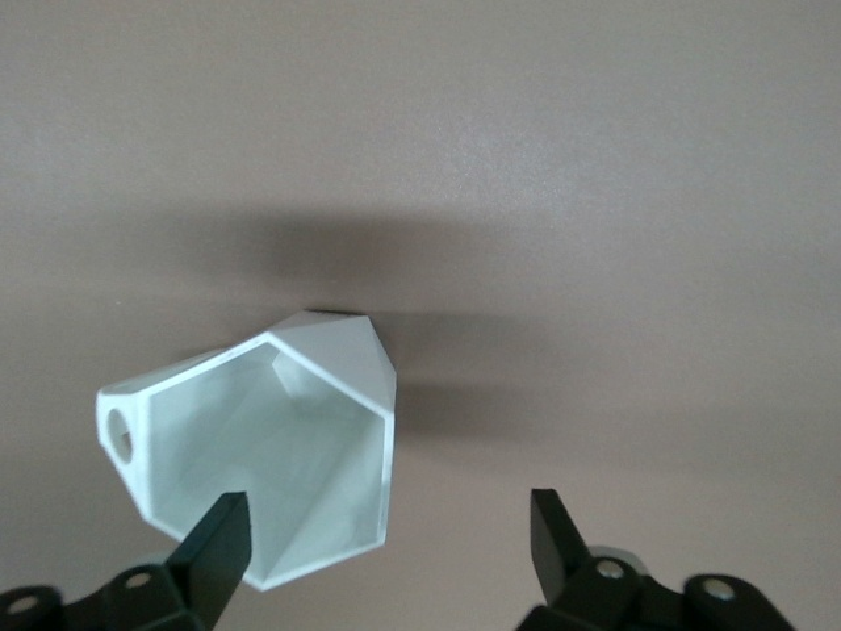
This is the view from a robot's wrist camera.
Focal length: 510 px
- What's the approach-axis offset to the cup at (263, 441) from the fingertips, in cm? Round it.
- 6 centimeters
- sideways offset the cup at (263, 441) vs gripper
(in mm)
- Left 59 millimeters
